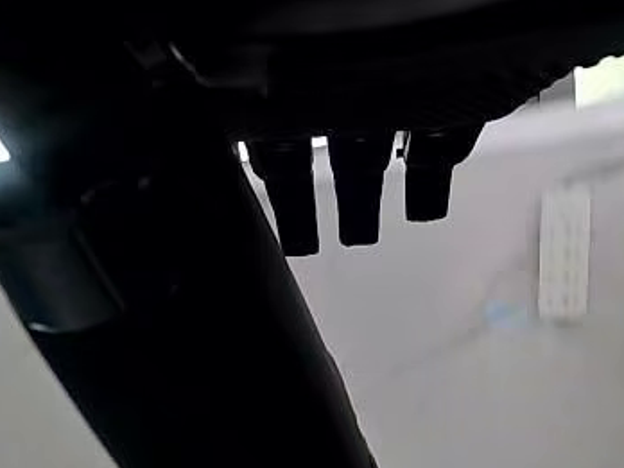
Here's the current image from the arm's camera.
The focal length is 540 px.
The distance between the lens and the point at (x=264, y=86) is 0.071 m.
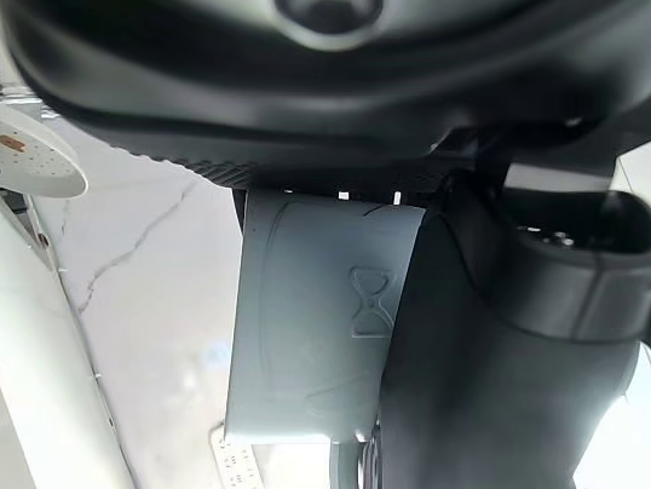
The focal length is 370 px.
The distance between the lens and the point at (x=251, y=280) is 0.096 m.
